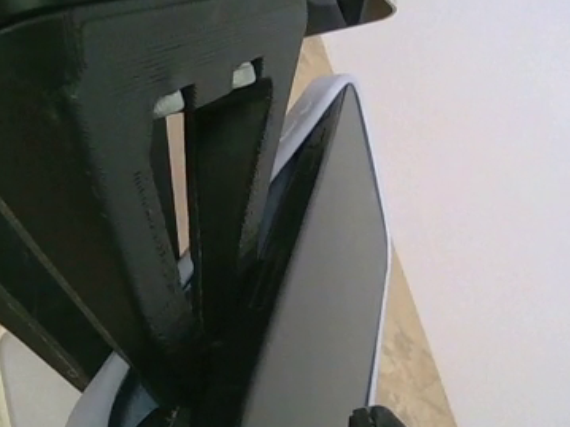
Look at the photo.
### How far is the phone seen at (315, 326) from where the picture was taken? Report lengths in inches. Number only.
5.1

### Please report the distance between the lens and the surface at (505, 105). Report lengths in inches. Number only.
19.9

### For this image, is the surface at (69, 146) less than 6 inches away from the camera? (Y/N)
Y

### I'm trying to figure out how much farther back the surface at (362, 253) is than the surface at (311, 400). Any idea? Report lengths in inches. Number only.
2.5

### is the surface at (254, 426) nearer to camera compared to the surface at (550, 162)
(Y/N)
Y

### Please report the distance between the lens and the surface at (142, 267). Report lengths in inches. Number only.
3.2

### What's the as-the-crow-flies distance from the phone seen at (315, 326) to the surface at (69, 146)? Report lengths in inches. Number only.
3.0

